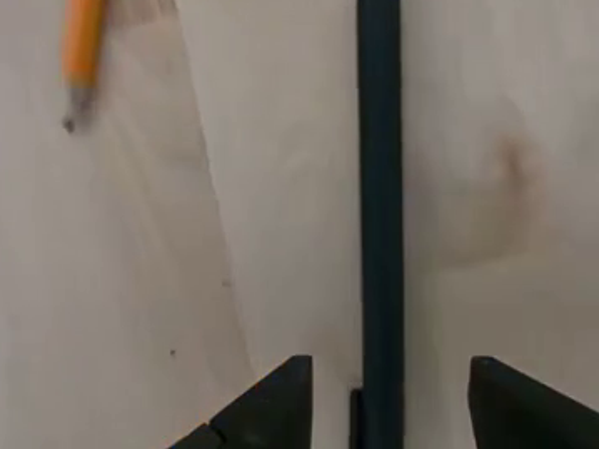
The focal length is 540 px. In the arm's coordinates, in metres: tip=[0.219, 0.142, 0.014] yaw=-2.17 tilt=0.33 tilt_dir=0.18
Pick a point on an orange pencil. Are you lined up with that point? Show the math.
Orange pencil: at (85, 9)
Spot straight below the gripper: (402, 352)
Error right in the image: about -0.082 m
Error up in the image: about 0.085 m
Image right, in the arm's axes = (cos(yaw), sin(yaw)) = (cos(-2.17), sin(-2.17)) = (-0.564, -0.826)
Image up, in the arm's axes = (-sin(yaw), cos(yaw)) = (0.826, -0.564)
Move = error right * image right + error up * image up = -0.082 * (-0.564, -0.826) + 0.085 * (0.826, -0.564) = (0.116, 0.020) m
Goal = tip + move = (0.219, 0.142) + (0.116, 0.020) = (0.335, 0.162) m
Length of the move = sqrt(0.116^2 + 0.020^2) = 0.118 m
Lined up (within 0.02 m)? 0.118 >= 0.02, so no
